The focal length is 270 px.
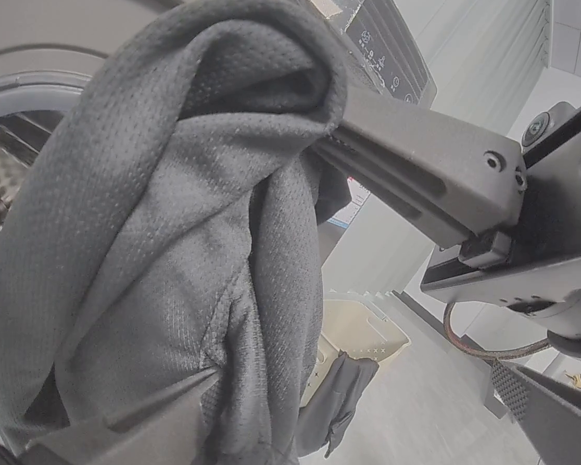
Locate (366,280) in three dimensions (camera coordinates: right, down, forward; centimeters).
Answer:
(53.7, 34.9, 186.3)

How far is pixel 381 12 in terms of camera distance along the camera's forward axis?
20.7cm

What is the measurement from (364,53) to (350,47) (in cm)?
2.0

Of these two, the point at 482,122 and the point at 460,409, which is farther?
the point at 482,122

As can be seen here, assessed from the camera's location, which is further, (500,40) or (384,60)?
(500,40)

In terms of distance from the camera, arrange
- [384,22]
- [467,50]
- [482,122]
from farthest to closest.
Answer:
[482,122] → [467,50] → [384,22]

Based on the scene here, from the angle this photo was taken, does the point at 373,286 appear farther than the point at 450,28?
Yes

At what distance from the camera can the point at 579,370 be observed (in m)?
1.20

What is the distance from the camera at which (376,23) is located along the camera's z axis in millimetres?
210

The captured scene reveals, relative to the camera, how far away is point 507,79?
1384 mm

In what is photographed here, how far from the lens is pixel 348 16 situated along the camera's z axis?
0.19 metres

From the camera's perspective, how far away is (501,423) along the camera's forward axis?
42.96 inches

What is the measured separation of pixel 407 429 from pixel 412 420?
0.08 meters

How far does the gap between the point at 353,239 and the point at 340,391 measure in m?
1.02

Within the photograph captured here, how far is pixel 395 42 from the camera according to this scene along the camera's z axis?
0.23 meters

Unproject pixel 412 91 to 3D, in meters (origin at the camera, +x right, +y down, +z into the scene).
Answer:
(0.142, -0.176, 0.283)

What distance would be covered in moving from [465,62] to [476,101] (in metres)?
0.37

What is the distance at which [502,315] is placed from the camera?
73.27 inches

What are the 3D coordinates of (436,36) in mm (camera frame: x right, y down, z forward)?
(590, -880, 894)

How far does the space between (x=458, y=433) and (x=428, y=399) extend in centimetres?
23.4

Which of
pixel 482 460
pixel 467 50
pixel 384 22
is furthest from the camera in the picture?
pixel 467 50

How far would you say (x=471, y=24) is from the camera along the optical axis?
0.93 meters

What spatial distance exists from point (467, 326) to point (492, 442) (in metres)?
1.21
